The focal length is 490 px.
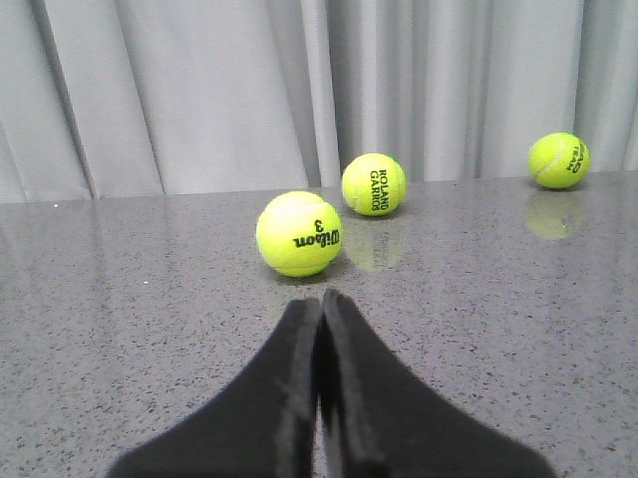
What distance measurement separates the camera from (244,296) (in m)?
0.37

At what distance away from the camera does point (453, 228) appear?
482mm

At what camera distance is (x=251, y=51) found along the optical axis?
2.005 feet

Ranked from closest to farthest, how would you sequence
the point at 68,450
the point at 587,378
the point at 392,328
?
the point at 68,450 < the point at 587,378 < the point at 392,328

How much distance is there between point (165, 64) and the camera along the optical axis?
621 mm

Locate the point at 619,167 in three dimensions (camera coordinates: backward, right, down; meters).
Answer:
(-0.661, 0.401, -0.066)

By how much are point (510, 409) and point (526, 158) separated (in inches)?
19.35

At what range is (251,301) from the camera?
0.36m

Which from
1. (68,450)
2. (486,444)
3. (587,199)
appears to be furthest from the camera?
(587,199)

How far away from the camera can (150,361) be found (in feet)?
0.97

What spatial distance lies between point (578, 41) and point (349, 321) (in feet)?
2.08

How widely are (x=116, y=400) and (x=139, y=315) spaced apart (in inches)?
3.76

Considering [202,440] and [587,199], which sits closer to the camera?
[202,440]

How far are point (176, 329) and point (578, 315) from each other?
0.866ft

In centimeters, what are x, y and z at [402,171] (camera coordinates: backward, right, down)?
(-51.6, 8.7, -4.8)

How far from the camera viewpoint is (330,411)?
93 mm

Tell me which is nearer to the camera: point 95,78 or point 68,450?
point 68,450

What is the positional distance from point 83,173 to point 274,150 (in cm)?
26.1

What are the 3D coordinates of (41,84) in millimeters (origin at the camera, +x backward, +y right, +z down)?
(-613, -346, -165)

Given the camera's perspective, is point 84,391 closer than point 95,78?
Yes

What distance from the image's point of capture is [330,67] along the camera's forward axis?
2.077 ft

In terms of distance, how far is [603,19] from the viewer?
1.976 ft
